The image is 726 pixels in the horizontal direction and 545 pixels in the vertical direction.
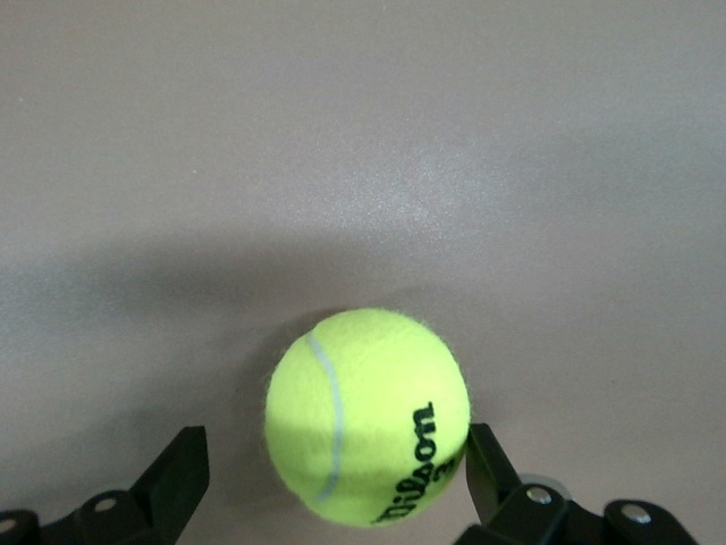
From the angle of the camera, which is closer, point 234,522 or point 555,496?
point 555,496

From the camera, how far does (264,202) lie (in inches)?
6.78

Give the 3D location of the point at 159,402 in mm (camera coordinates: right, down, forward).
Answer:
(-81, 51, 172)

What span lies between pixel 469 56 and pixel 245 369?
0.156 meters

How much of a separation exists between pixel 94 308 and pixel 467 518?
0.580ft

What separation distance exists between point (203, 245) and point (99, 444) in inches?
3.47

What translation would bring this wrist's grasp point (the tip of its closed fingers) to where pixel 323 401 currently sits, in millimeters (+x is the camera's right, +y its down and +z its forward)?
(-1, -24, -39)

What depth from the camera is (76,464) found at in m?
0.170

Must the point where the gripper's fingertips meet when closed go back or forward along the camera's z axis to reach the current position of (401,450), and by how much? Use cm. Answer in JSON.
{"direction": "back", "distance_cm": 4.3}

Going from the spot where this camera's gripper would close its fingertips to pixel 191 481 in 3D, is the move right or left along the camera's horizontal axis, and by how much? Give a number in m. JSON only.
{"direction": "left", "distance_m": 0.043}

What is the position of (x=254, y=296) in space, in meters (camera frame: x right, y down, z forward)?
(-0.044, 0.009, 0.174)

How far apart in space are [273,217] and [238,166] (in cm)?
2.4

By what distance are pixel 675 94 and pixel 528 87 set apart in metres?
0.067

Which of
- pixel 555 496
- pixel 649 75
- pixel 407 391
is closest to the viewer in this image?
pixel 555 496

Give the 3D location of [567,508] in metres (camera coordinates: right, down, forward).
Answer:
(0.047, 0.054, 0.101)

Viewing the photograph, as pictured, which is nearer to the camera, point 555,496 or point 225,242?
point 555,496

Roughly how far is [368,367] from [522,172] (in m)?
0.111

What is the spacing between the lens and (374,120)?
0.574ft

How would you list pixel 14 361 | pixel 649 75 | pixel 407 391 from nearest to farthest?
pixel 407 391 < pixel 14 361 < pixel 649 75

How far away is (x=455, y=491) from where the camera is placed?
18.8cm

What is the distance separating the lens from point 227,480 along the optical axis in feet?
0.582

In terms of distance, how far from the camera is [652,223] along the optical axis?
19.0 cm

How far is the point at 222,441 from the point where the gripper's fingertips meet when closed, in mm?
49

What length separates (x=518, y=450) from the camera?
0.190 m

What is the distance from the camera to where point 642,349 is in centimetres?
19.3

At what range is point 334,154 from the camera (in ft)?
0.571
